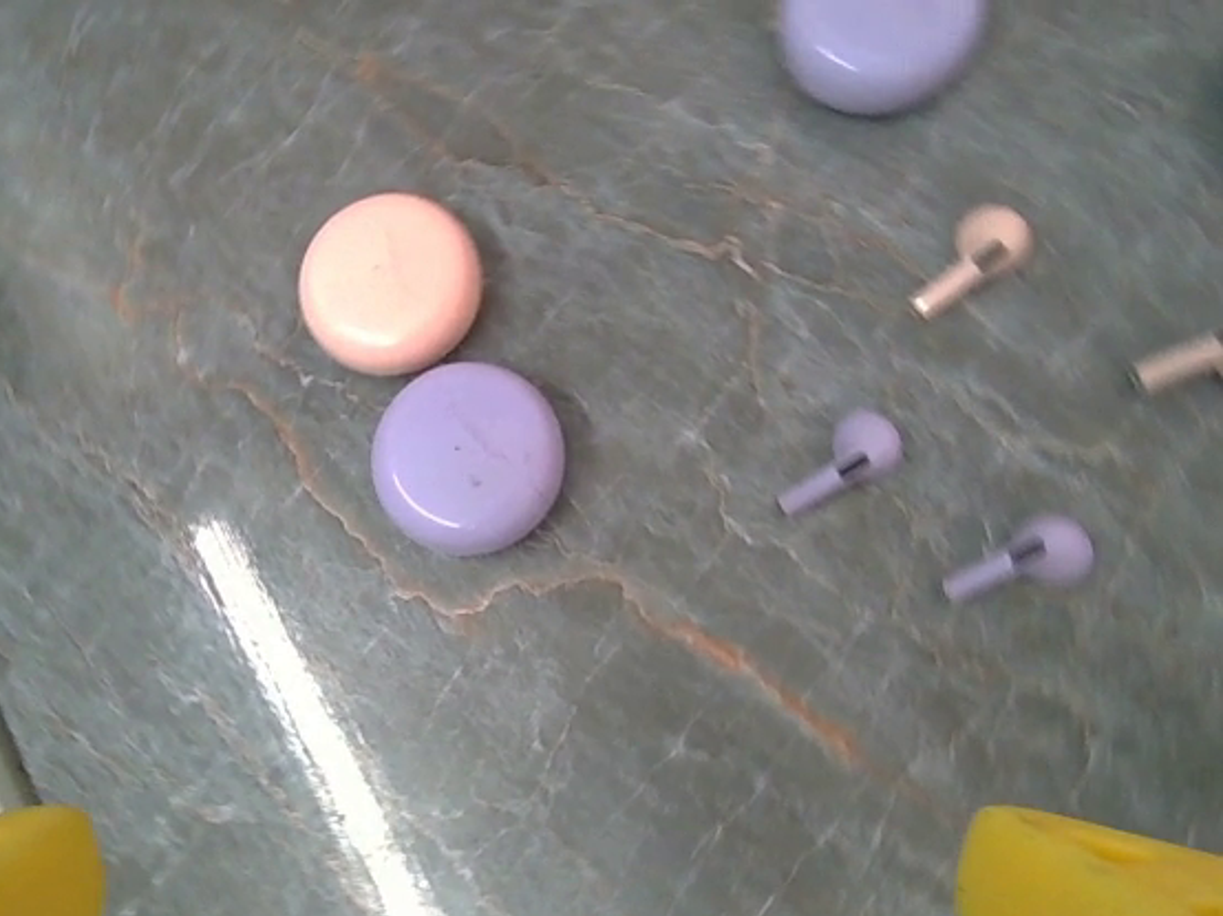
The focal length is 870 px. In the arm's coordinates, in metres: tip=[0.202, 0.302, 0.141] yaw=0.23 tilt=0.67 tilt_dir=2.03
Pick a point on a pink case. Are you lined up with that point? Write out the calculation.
Pink case: at (389, 281)
Going straight down, the gripper lands at: (615, 760)
Gap right in the image ~ -0.055 m
Gap up in the image ~ 0.122 m
Image right, in the arm's axes = (cos(yaw), sin(yaw)) = (cos(0.23), sin(0.23)) = (0.974, 0.228)
Image up, in the arm's axes = (-sin(yaw), cos(yaw)) = (-0.228, 0.974)
Move = gap right * image right + gap up * image up = -0.055 * (0.974, 0.228) + 0.122 * (-0.228, 0.974) = (-0.081, 0.106) m
New position = tip + move = (0.202, 0.302) + (-0.081, 0.106) = (0.121, 0.408) m
Distance to move = sqrt((-0.081)**2 + 0.106**2) = 0.133 m
Lined up (within 0.02 m)? 0.133 >= 0.02, so no
